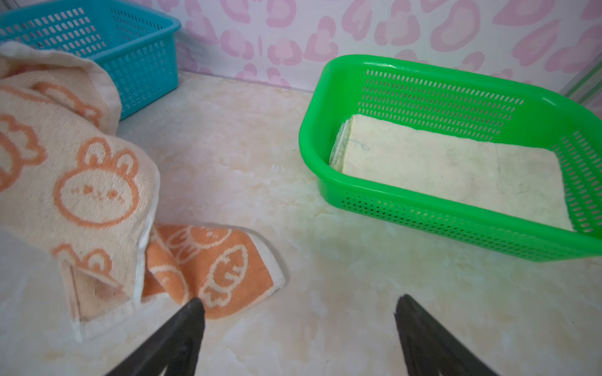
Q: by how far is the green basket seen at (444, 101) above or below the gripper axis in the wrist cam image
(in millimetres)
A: 51 millimetres up
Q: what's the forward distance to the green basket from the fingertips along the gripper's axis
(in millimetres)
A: 314 millimetres
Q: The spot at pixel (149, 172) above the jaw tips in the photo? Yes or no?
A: yes
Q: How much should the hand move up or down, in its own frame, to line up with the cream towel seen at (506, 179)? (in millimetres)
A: 21 millimetres down
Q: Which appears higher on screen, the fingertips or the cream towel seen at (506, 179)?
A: the cream towel seen at (506, 179)
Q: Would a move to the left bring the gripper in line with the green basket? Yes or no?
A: no
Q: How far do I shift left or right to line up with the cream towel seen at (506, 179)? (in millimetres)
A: 260 millimetres right
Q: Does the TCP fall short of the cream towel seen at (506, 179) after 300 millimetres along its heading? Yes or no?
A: no
